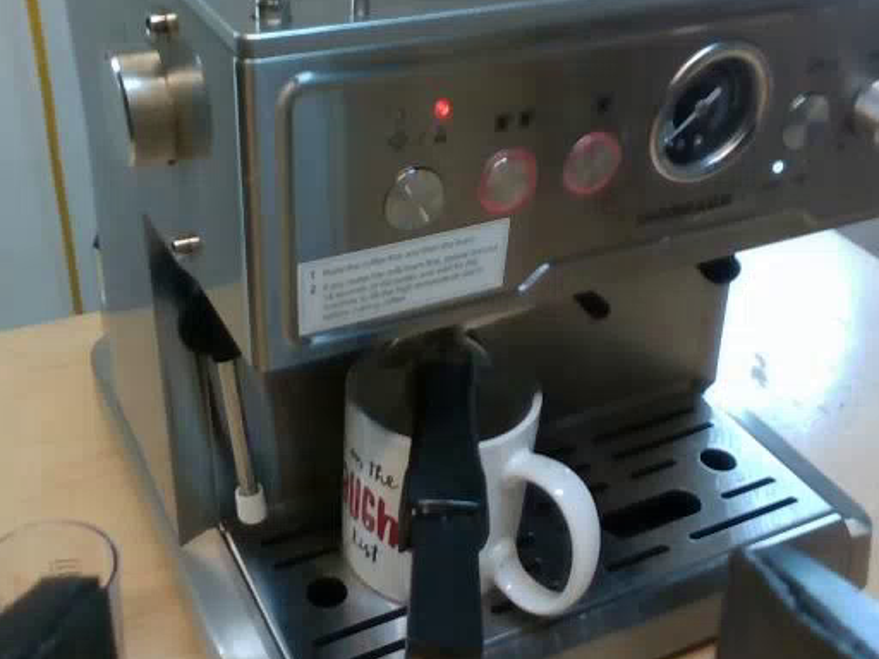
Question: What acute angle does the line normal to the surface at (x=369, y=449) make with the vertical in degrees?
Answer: 88

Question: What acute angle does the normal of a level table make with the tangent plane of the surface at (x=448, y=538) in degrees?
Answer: 86

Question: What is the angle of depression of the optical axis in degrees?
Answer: 35

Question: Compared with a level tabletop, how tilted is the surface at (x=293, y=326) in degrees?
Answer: 89

